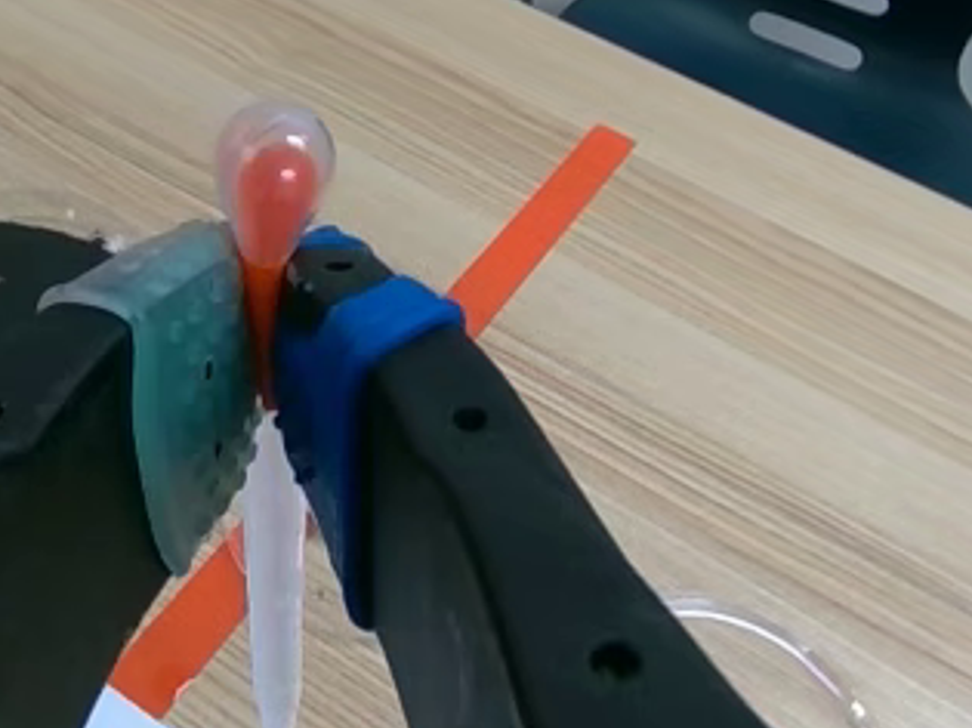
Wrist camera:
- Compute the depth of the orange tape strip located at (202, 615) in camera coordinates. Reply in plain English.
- From the lens, the orange tape strip located at (202, 615) is about 34.7 cm away.
